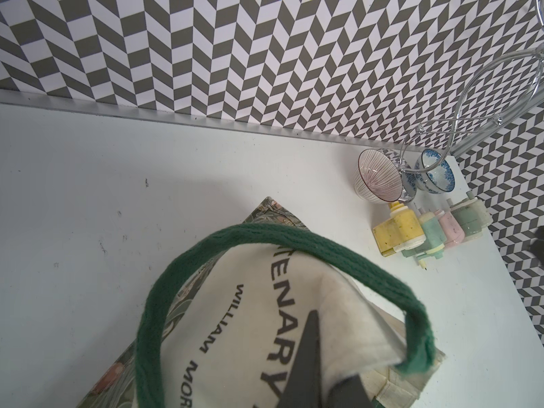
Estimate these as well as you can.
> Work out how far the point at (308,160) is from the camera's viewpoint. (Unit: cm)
Approximately 50.9 centimeters.
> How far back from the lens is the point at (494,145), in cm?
Approximately 73.2 centimeters.
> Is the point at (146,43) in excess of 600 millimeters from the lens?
No.
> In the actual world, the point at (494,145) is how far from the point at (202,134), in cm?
Approximately 95.1 centimeters.
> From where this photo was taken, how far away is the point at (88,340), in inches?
Approximately 10.0 inches.
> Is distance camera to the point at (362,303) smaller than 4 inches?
Yes.
